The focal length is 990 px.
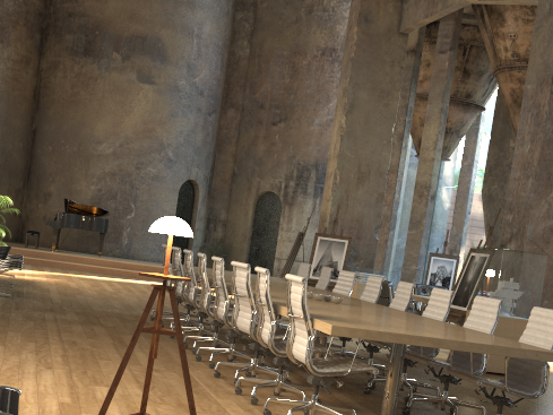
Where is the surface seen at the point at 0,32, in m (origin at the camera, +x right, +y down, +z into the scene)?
(-6.89, -4.35, 25.07)

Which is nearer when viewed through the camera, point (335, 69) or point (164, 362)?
point (164, 362)

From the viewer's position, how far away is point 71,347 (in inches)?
359

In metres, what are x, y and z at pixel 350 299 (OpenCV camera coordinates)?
(0.76, 0.95, 10.31)

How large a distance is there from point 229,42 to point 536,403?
62.9 feet

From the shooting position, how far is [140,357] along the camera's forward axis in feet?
29.8

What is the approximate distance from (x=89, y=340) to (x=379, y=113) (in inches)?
453

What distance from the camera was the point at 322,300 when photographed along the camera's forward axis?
925cm

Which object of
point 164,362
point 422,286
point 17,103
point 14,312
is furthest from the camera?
point 17,103

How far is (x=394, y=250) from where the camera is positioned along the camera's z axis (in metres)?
28.5

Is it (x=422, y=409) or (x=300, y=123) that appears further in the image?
(x=300, y=123)

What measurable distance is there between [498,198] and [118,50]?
34.1 ft

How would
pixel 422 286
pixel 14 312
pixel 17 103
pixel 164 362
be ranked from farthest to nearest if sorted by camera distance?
pixel 17 103
pixel 422 286
pixel 14 312
pixel 164 362

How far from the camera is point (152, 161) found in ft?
83.9

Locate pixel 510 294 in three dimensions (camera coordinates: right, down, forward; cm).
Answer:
(662, 249, 2848)

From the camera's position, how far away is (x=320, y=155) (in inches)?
1051

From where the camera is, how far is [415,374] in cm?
1098

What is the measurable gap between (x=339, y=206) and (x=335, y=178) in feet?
5.05

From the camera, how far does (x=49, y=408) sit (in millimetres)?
6058

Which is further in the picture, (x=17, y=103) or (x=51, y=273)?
(x=17, y=103)

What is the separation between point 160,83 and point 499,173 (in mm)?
9220

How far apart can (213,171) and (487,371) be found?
16420 mm

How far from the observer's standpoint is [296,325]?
22.7ft
